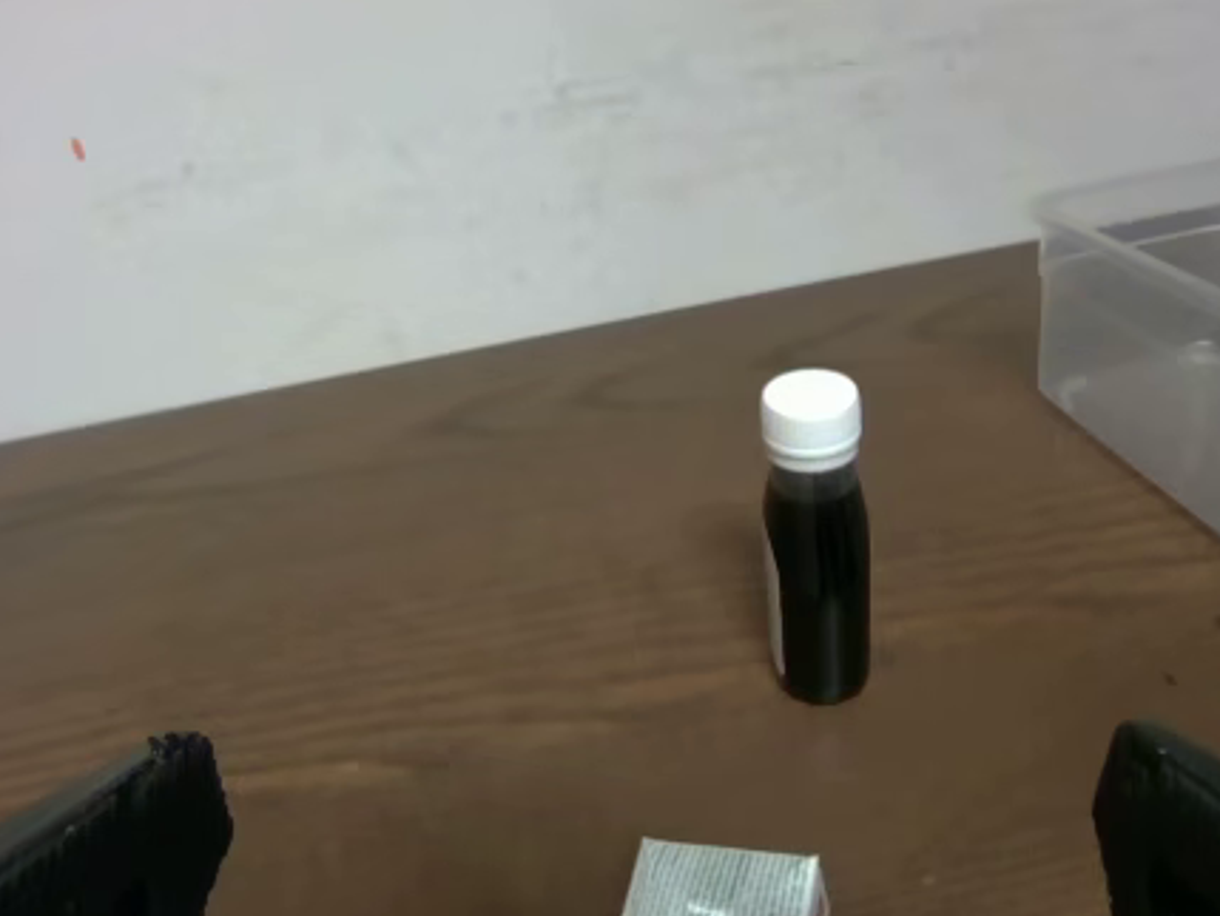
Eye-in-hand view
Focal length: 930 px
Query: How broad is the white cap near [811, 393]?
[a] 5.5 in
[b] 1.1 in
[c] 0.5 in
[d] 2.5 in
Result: [b] 1.1 in
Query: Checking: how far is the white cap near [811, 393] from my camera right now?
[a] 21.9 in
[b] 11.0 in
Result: [b] 11.0 in
